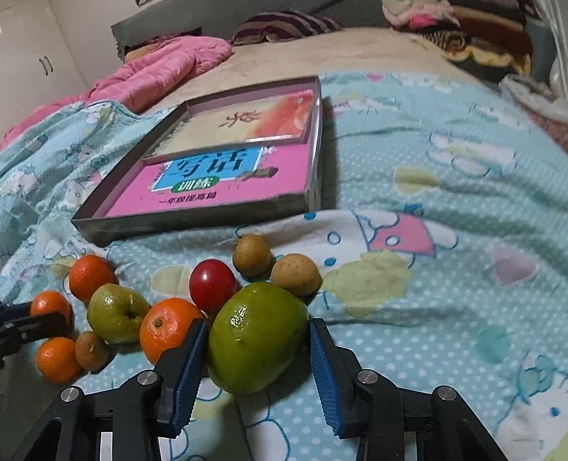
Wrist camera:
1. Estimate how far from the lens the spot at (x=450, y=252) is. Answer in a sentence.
Along the camera's viewing axis, the spot at (x=450, y=252) is 12.5 cm out.
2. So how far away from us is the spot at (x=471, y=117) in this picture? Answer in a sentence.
From the viewpoint of this photo, the spot at (x=471, y=117) is 25.9 cm away.
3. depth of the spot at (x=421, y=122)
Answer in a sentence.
From the viewpoint of this photo, the spot at (x=421, y=122) is 25.7 cm away.
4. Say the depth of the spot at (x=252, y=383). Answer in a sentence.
The estimated depth of the spot at (x=252, y=383) from the camera is 9.7 cm.
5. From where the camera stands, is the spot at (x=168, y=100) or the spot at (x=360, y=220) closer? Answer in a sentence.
Measured from the camera, the closer of the spot at (x=168, y=100) and the spot at (x=360, y=220) is the spot at (x=360, y=220).
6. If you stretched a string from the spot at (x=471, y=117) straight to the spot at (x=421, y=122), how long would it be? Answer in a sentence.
The actual distance between the spot at (x=471, y=117) and the spot at (x=421, y=122) is close to 8.7 cm.
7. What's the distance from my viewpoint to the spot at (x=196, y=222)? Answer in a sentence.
The estimated depth of the spot at (x=196, y=222) from the camera is 17.2 cm.
